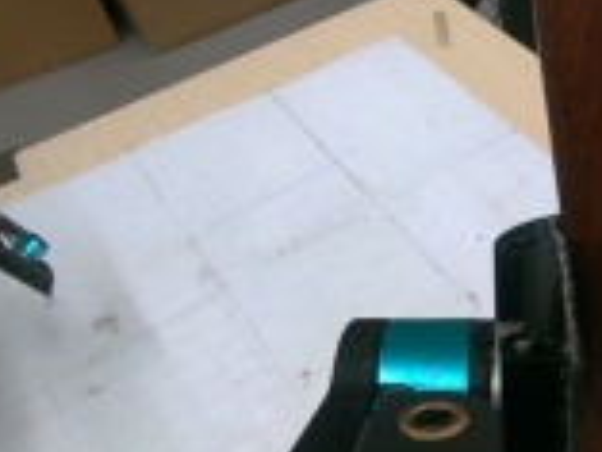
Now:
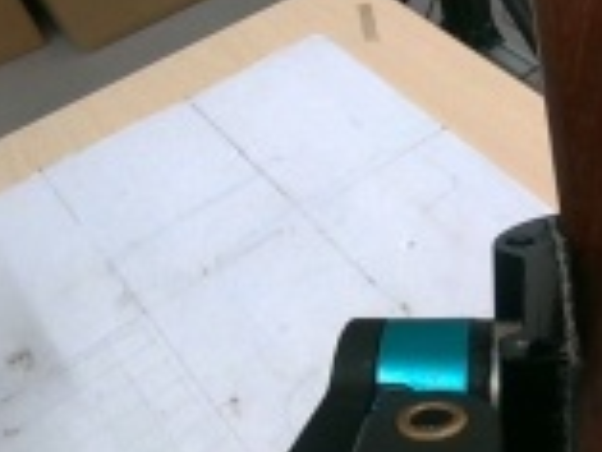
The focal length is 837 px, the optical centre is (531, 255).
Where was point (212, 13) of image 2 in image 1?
[279, 22]
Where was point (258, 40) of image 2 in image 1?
[337, 40]
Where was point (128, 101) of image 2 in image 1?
[213, 91]
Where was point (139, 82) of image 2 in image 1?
[224, 74]
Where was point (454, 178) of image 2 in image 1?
[522, 177]
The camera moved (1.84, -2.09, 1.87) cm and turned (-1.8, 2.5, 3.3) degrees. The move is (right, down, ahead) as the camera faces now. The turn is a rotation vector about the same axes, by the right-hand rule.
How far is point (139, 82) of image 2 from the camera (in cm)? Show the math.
In image 1: (224, 74)
Lens distortion: small
Without the rotation = (224, 74) rotated by (1.8, -2.5, -3.3) degrees = (169, 62)
Parallax in x = 169 - 139 = 30 px
Pixels from centre = 169 - 531 = -362 px
Depth = (focal length * move right - pixels from centre * move ahead) / parallax = (837 * 1.84 - (-362) * 1.87) / 30 = (1540.08 - (-676.94)) / 30 = 2217.02 / 30 = 73.9 cm
